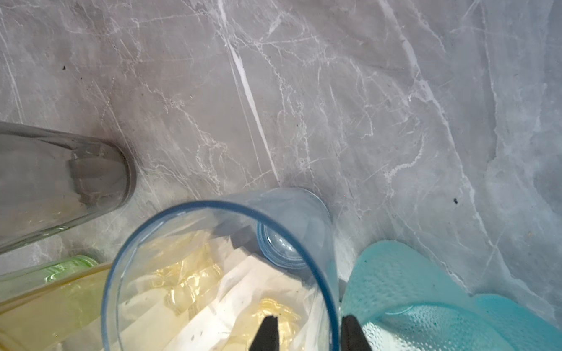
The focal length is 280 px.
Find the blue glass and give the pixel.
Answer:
[222, 287]

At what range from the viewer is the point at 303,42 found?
0.721 ft

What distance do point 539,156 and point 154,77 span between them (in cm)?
30.9

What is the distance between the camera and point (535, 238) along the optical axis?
187 millimetres

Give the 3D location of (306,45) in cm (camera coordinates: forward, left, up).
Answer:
(21.9, -2.1, 9.6)

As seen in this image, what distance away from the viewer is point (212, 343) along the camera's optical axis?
5.38 inches

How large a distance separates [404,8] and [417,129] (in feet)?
0.279

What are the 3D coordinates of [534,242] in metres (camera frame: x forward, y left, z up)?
(0.188, -0.187, -0.046)

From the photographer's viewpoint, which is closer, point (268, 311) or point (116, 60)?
point (268, 311)

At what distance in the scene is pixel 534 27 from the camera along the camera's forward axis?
17.8 centimetres

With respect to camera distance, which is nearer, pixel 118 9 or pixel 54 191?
pixel 54 191

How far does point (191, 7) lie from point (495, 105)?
250 mm

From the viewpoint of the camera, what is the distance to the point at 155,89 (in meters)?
0.256

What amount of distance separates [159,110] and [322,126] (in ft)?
0.464

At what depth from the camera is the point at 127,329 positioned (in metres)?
0.112

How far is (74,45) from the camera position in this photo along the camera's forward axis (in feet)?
0.892

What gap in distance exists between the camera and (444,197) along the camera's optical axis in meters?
0.202

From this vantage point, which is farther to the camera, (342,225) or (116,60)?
(116,60)
